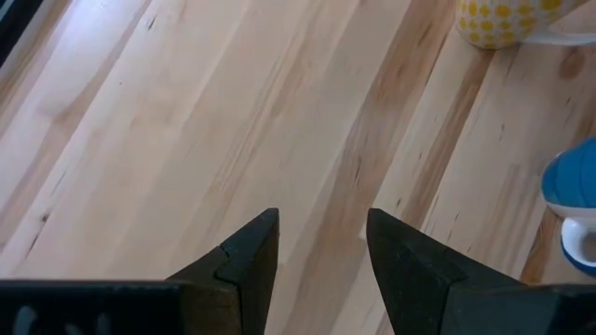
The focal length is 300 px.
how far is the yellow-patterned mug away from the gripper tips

Approx. 22.4 centimetres

